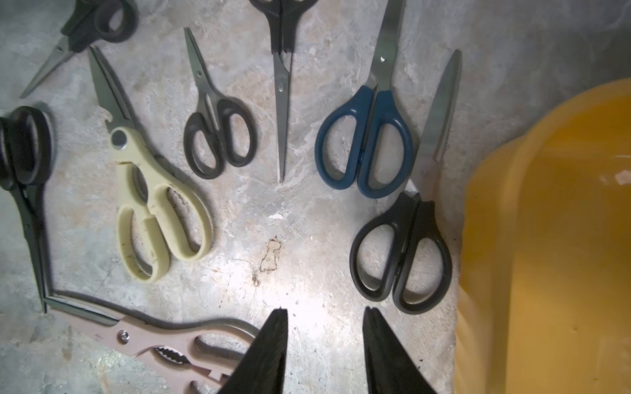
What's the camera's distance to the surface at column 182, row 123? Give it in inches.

7.3in

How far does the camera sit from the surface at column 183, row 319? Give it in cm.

18.9cm

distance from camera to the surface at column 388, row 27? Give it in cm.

16.2cm

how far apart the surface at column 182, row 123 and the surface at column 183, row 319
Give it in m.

0.156m

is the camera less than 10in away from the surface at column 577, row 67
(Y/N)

Y

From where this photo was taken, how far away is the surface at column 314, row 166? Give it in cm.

17.2cm

